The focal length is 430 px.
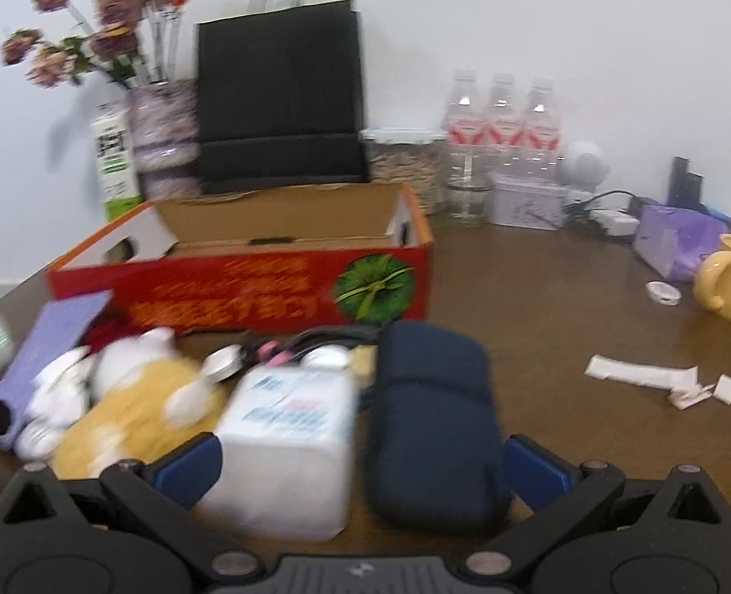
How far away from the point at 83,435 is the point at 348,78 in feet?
1.790

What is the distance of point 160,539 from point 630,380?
0.307m

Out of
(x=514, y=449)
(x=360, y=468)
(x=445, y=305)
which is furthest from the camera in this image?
(x=445, y=305)

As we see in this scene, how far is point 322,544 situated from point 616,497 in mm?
139

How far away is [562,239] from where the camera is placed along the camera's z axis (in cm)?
54.3

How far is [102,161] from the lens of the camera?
649mm

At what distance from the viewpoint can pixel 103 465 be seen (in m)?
0.147

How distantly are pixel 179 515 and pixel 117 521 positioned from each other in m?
0.021

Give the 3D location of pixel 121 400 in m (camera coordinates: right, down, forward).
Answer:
(-0.117, 0.047, 0.178)

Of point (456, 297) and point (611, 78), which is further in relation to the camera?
point (611, 78)

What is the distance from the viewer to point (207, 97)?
58.4cm

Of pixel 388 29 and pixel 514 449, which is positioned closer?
pixel 514 449

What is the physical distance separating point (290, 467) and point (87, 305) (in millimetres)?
230

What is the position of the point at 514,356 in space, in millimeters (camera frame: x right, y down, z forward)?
(109, 42, 302)

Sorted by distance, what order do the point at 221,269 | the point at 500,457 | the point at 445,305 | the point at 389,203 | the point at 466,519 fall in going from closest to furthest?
the point at 466,519
the point at 500,457
the point at 221,269
the point at 445,305
the point at 389,203

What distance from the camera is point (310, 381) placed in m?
0.212

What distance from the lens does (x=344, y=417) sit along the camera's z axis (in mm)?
192

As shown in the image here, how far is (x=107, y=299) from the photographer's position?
29.0 centimetres

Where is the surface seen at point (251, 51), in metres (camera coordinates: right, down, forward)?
(-0.167, -0.368, 0.554)

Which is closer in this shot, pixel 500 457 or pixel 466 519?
pixel 466 519

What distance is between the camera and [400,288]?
316mm

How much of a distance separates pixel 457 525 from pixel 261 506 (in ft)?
0.278

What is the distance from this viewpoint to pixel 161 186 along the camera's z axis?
65.4cm
